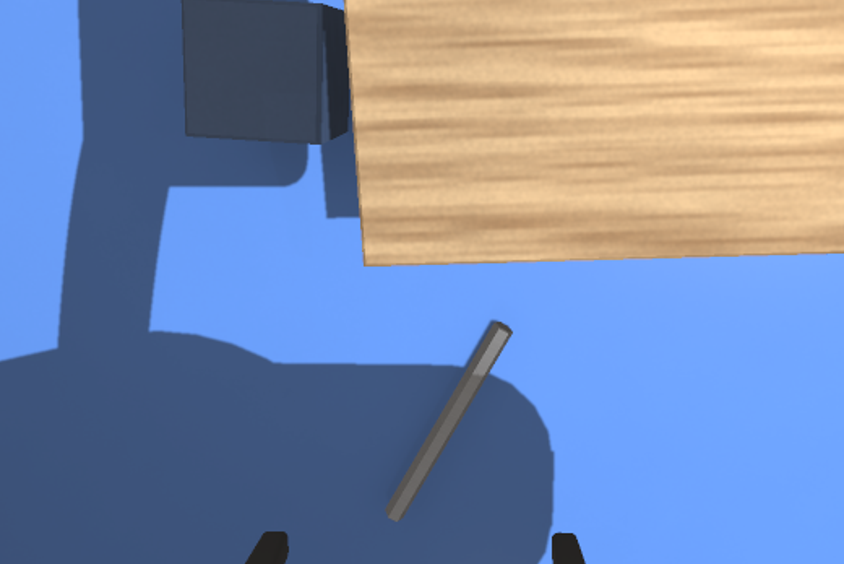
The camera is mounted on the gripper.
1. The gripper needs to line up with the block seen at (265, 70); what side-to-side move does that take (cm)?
Left: 2.3cm.
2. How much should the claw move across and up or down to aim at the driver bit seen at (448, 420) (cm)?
Right: 0.3cm and up: 0.7cm.
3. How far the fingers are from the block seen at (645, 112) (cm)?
About 7.6cm.
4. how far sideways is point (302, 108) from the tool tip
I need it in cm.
Left: 1.7cm.
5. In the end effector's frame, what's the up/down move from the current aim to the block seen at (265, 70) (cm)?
Up: 7.3cm.
